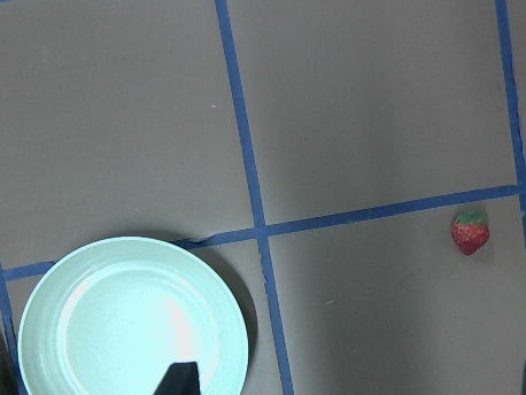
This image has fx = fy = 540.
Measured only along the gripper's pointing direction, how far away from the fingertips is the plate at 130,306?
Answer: 28.8 centimeters
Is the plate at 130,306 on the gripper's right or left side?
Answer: left
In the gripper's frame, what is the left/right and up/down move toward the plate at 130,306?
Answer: 18.2 centimeters left, 7.6 centimeters down
